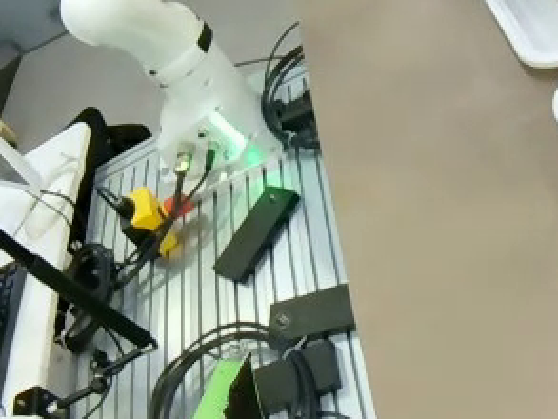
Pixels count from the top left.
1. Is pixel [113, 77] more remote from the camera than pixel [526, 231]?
yes
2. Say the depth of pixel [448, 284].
58 cm
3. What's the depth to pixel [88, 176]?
129 cm
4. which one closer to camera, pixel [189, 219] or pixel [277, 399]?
pixel [277, 399]
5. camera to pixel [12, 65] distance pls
447 cm
